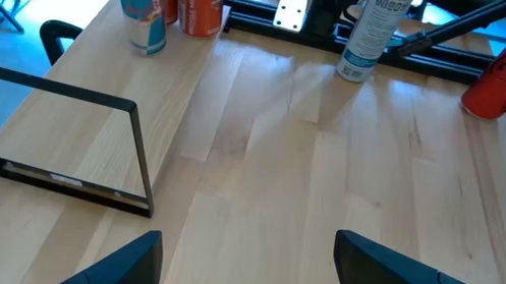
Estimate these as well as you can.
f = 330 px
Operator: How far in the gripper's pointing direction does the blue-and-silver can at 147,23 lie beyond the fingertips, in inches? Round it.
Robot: That'd be 15 in.
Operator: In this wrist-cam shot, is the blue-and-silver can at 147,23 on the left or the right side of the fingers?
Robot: Left, judging by the image.
